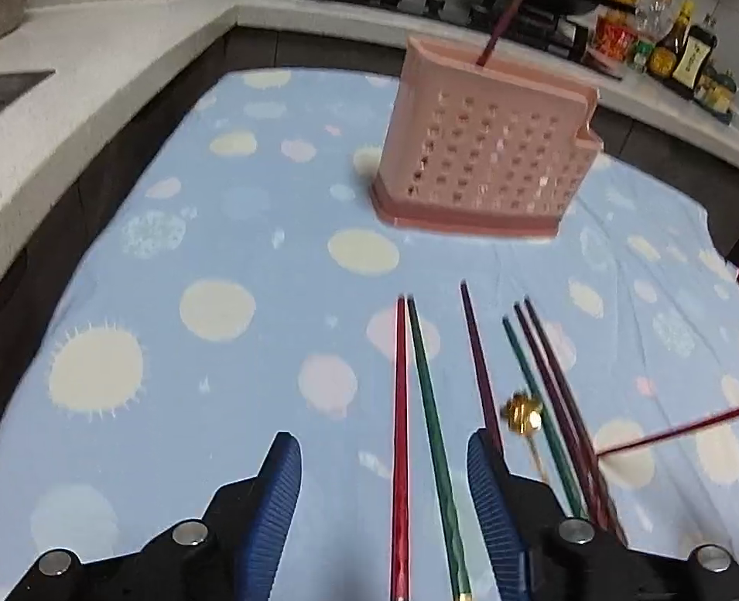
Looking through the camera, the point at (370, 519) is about 21.9 cm away.
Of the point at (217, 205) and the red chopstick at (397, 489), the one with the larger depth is the point at (217, 205).
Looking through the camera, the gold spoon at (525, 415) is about 27.1 cm away.
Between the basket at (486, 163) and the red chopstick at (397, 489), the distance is 25.3 cm.
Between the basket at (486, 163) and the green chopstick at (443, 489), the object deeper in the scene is the basket.
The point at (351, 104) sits 53.9 cm from the camera.
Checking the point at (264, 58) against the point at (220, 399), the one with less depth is the point at (220, 399).
